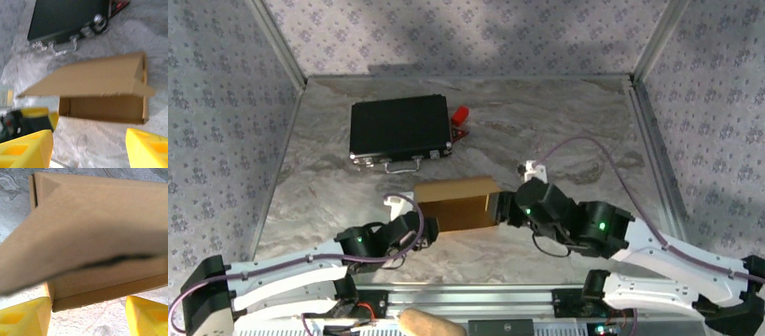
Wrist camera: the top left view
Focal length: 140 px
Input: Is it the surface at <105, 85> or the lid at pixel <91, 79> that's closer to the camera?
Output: The surface at <105, 85>.
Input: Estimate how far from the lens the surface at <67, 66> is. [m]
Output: Roughly 0.385 m.
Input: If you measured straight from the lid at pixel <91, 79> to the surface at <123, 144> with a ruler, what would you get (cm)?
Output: Roughly 17.4 cm.
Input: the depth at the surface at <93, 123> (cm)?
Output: Roughly 34.5 cm.
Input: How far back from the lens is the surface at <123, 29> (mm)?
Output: Roughly 375 mm.
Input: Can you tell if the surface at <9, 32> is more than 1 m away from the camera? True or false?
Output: False.
